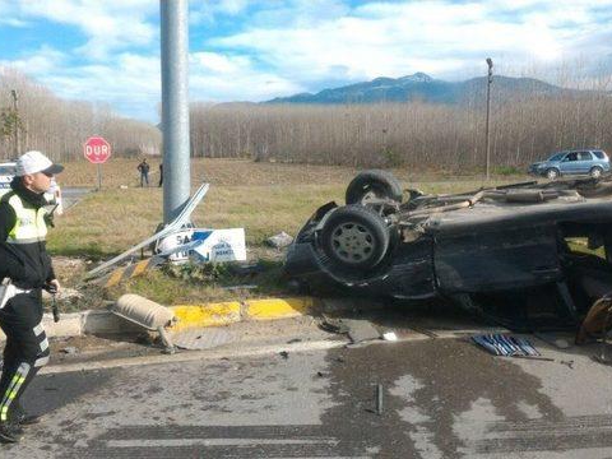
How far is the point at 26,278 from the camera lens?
12.5 ft

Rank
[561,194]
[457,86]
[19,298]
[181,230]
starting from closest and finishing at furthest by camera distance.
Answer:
1. [19,298]
2. [561,194]
3. [181,230]
4. [457,86]

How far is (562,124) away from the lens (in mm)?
49625

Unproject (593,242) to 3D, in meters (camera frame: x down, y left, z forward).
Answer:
(0.13, -2.78, 6.38)

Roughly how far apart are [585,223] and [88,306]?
476 cm

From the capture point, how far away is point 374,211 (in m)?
6.27

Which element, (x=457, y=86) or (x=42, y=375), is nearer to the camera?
(x=42, y=375)

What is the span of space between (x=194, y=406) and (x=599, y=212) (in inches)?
145

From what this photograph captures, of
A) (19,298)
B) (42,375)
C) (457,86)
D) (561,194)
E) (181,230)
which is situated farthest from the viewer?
(457,86)

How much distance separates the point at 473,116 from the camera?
182ft

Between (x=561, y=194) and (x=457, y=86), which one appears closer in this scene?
(x=561, y=194)

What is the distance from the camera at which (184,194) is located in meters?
8.13

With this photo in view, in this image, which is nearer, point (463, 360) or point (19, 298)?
point (19, 298)

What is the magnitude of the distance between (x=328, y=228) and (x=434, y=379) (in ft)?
6.27

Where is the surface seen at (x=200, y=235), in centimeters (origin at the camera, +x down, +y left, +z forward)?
(7, 124, 764)

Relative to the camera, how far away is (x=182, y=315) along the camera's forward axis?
20.3ft

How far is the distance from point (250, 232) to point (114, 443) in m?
7.39

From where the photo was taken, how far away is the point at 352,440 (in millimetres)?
3816

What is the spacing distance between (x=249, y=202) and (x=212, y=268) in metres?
11.3

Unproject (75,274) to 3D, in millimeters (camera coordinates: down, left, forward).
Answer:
(554, 2817, 7928)

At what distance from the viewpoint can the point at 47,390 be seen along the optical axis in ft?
15.3

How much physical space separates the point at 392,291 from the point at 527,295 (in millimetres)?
1302

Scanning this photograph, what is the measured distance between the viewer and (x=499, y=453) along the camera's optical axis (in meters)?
3.63
